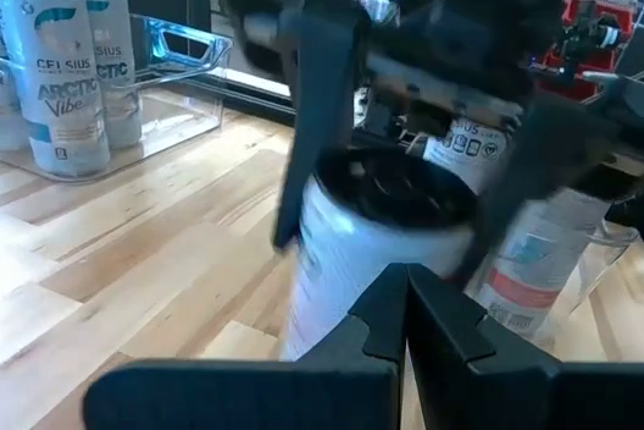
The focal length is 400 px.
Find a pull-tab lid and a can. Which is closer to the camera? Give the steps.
Pull-tab lid: pixel (393, 187), depth ≈ 13.6 cm
Can: pixel (44, 18), depth ≈ 29.8 cm
Depths: 13.6 < 29.8
Answer: pull-tab lid
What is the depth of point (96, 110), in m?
0.35
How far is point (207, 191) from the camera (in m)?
0.39
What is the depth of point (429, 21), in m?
0.14
